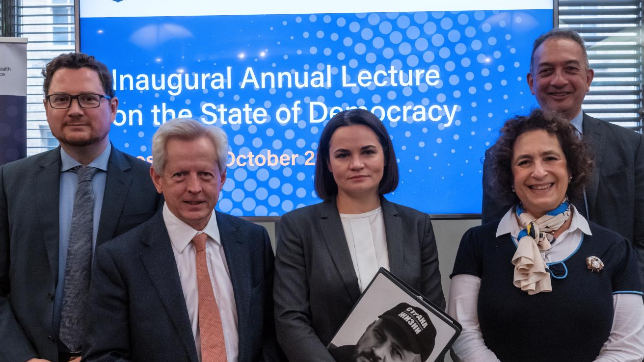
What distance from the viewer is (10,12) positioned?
4.11 meters

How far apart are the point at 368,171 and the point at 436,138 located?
4.05ft

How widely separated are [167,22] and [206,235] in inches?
62.7

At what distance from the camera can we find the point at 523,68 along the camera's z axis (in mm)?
3096

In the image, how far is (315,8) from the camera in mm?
3133

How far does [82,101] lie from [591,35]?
315cm

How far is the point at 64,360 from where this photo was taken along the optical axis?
6.67 feet

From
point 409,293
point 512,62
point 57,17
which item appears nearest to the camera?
point 409,293

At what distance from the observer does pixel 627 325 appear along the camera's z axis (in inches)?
70.2

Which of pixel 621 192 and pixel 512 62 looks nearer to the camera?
pixel 621 192

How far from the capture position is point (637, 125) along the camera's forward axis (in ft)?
12.7

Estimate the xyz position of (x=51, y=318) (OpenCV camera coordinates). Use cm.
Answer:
(-88, 45, 201)

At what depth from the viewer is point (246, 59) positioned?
3114mm

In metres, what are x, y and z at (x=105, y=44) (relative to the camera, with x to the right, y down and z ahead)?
(-1.10, -0.69, 3.13)

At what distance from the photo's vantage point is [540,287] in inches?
69.6

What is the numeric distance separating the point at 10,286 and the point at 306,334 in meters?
1.05

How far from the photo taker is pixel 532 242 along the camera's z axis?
5.88ft

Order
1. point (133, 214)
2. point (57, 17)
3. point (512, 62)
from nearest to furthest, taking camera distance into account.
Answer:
point (133, 214) → point (512, 62) → point (57, 17)

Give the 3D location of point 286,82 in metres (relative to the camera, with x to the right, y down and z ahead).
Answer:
(-0.18, -0.50, 3.12)

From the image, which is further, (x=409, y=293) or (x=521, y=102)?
(x=521, y=102)

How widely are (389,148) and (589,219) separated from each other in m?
0.84

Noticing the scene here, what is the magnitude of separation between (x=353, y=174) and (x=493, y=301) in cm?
57

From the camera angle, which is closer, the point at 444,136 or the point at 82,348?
the point at 82,348
